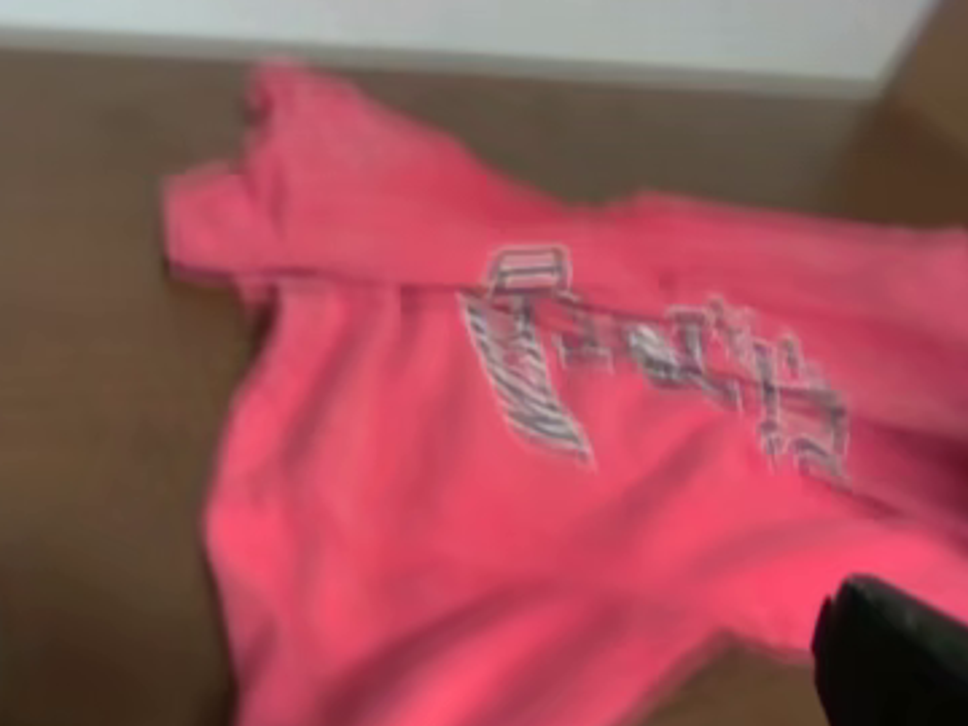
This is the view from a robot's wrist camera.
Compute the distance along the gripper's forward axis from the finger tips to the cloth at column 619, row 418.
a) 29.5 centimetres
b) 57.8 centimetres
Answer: a)
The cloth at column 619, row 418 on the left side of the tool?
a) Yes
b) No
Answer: b)
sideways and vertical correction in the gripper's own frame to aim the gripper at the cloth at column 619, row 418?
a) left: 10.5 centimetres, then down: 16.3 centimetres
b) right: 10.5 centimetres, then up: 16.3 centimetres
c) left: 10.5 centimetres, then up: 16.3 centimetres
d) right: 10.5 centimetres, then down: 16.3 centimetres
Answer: d)
